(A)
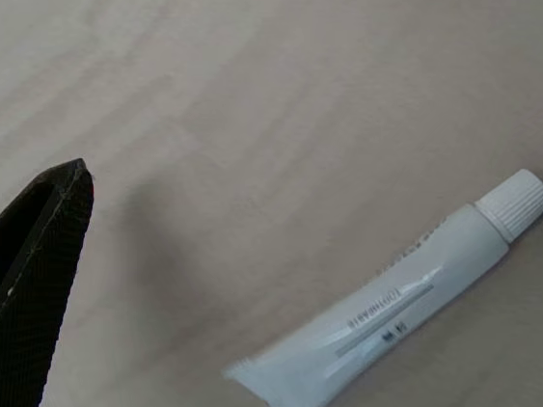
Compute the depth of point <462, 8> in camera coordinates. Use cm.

11.9 cm

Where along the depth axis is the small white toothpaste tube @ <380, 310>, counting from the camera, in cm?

11.8 cm

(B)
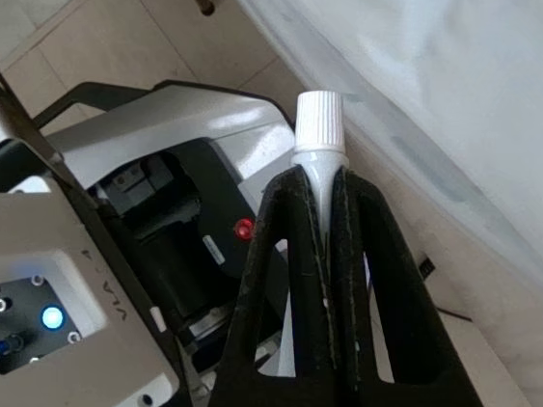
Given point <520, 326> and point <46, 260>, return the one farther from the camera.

Point <46, 260>

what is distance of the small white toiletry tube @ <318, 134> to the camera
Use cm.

12.8 cm

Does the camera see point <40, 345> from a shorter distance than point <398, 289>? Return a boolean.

False

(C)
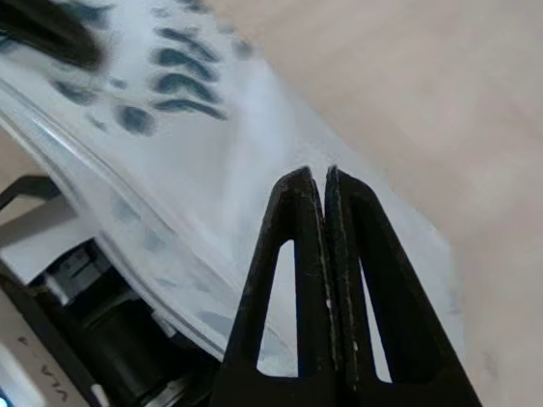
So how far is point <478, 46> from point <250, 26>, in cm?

11.1 cm

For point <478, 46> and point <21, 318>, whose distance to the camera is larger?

Point <21, 318>

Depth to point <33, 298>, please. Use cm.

55.9 cm

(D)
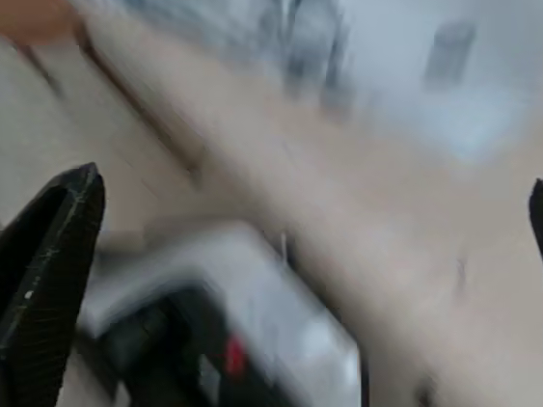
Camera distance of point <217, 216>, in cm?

122.7 cm

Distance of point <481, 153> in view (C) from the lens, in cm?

29.0 cm

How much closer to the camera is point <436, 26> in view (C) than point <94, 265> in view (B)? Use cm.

17.2 cm

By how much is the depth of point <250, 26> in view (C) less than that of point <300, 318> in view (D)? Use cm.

53.1 cm

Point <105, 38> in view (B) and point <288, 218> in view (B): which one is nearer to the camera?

Point <288, 218> in view (B)

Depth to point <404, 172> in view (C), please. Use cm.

29.5 cm

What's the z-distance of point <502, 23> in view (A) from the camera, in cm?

11.7 cm

